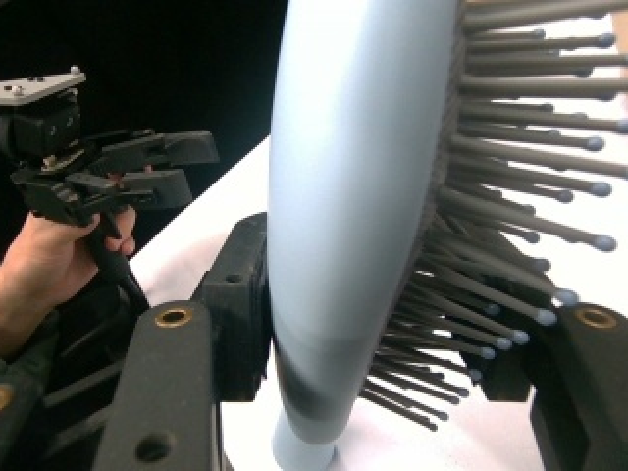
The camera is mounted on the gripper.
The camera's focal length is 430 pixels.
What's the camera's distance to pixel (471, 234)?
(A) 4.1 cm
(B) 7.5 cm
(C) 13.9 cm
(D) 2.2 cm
(B)
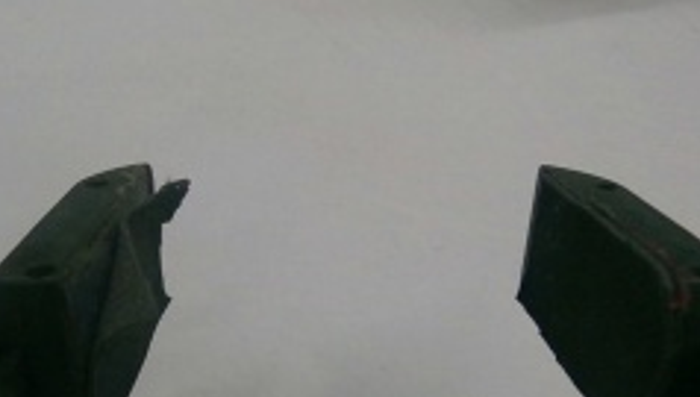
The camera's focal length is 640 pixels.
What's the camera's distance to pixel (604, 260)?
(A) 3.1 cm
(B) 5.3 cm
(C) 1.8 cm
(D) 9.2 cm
(D)
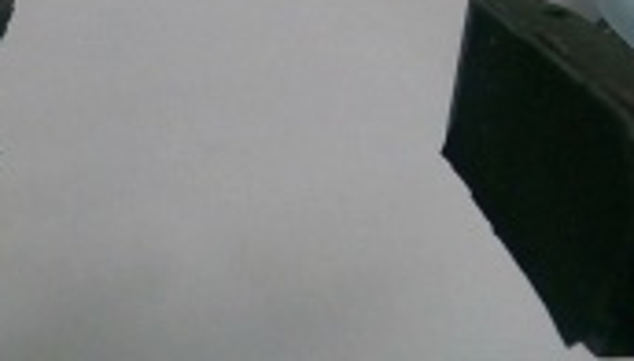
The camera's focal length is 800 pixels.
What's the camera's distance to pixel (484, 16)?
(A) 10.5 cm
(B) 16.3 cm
(A)
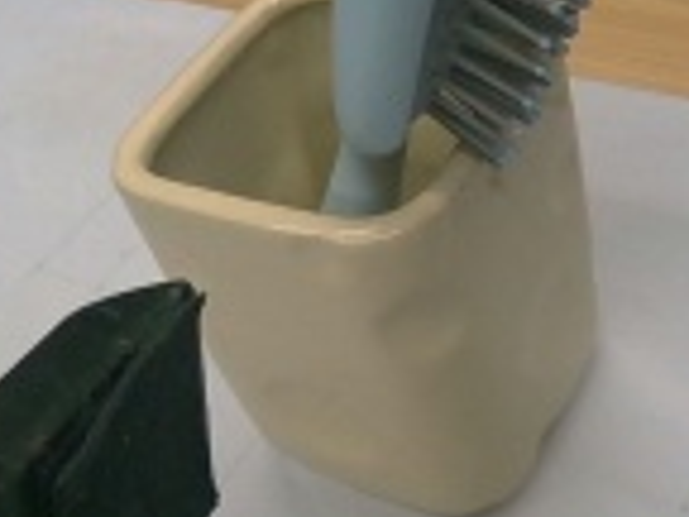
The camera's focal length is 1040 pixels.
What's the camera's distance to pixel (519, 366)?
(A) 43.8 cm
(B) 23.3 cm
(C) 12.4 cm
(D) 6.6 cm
(B)
